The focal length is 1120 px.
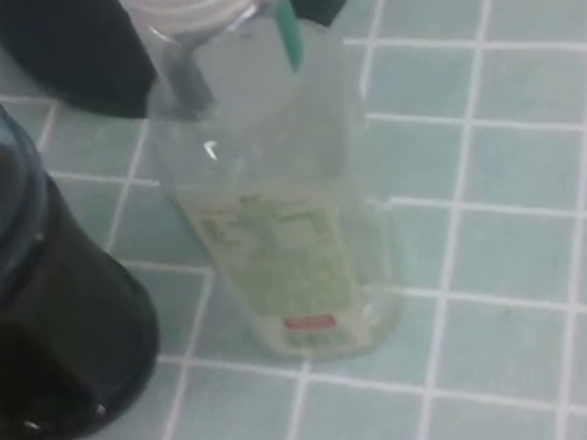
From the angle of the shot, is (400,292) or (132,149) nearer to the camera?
(400,292)

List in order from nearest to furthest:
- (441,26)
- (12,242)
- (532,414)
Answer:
(12,242)
(532,414)
(441,26)

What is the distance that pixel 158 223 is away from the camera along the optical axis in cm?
47.7

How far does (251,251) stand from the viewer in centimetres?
34.5

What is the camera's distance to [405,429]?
1.330 ft

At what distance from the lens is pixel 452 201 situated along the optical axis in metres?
0.449

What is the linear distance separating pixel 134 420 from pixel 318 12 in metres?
0.198

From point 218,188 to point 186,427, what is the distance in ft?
0.462

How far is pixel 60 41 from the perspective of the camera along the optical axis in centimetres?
50.8

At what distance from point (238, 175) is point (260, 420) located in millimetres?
137

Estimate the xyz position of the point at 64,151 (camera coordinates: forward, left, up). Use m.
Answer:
(0.508, 0.103, 0.031)

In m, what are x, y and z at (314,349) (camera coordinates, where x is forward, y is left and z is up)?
(0.415, -0.008, -0.048)

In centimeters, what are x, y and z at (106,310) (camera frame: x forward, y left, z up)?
(40.2, 6.7, -3.3)

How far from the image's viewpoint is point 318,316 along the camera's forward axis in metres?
0.389

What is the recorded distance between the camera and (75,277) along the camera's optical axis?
1.232 ft

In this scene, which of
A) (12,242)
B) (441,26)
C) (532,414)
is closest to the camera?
(12,242)

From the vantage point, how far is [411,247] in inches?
17.44

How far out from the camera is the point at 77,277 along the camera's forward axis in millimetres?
377

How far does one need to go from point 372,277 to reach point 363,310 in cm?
1.7

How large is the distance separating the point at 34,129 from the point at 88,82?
0.035 metres

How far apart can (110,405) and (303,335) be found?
8.0 centimetres

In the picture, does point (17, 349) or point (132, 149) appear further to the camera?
point (132, 149)

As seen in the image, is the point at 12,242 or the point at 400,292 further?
the point at 400,292
